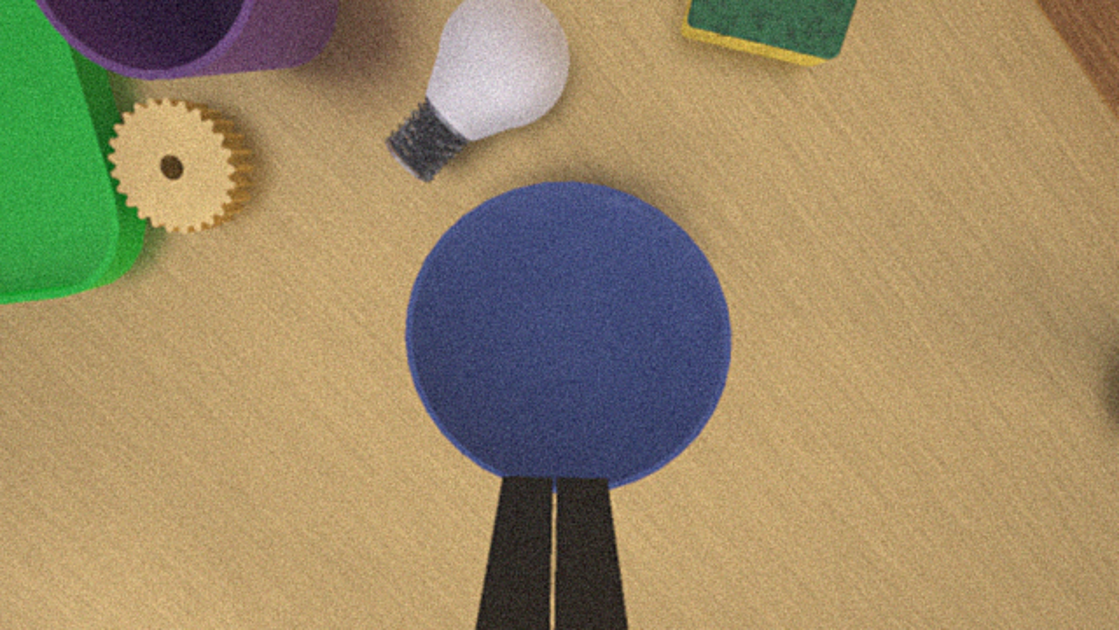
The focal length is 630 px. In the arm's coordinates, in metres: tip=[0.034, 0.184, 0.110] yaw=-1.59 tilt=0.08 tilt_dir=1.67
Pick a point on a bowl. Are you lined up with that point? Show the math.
Bowl: at (569, 335)
Where the gripper would land: (584, 328)
Offset right in the image ≈ -0.007 m
Offset up in the image ≈ -0.004 m
Image right, in the arm's axes = (cos(yaw), sin(yaw)) = (cos(-1.59), sin(-1.59)) = (-0.019, -1.000)
Image up, in the arm's axes = (-sin(yaw), cos(yaw)) = (1.000, -0.019)
Move = offset right × image right + offset up × image up = -0.007 × (-0.019, -1.000) + (-0.004) × (1.000, -0.019) = (-0.004, 0.007) m
Goal = tip + move = (0.034, 0.184) + (-0.004, 0.007) = (0.030, 0.191) m
Length of the move = √((-0.004)² + 0.007²) = 0.008 m
Lined up (within 0.02 m)? 0.008 < 0.02, so yes
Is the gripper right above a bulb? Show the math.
Bulb: at (483, 81)
Where the gripper would land: (584, 328)
Offset right in the image ≈ -0.037 m
Offset up in the image ≈ 0.105 m
Image right, in the arm's axes = (cos(yaw), sin(yaw)) = (cos(-1.59), sin(-1.59)) = (-0.019, -1.000)
Image up, in the arm's axes = (-sin(yaw), cos(yaw)) = (1.000, -0.019)
Move = offset right × image right + offset up × image up = -0.037 × (-0.019, -1.000) + 0.105 × (1.000, -0.019) = (0.106, 0.035) m
Goal = tip + move = (0.034, 0.184) + (0.106, 0.035) = (0.140, 0.219) m
Length of the move = √(0.106² + 0.035²) = 0.112 m
Lined up (within 0.02 m)? 0.112 ≥ 0.02, so no
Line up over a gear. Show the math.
Gear: at (161, 170)
Where the gripper would land: (584, 328)
Offset right in the image ≈ -0.190 m
Offset up in the image ≈ 0.069 m
Image right, in the arm's axes = (cos(yaw), sin(yaw)) = (cos(-1.59), sin(-1.59)) = (-0.019, -1.000)
Image up, in the arm's axes = (-sin(yaw), cos(yaw)) = (1.000, -0.019)
Move = offset right × image right + offset up × image up = -0.190 × (-0.019, -1.000) + 0.069 × (1.000, -0.019) = (0.073, 0.189) m
Goal = tip + move = (0.034, 0.184) + (0.073, 0.189) = (0.107, 0.373) m
Length of the move = √(0.073² + 0.189²) = 0.203 m
Lined up before the move (within 0.02 m)? 0.203 ≥ 0.02, so no
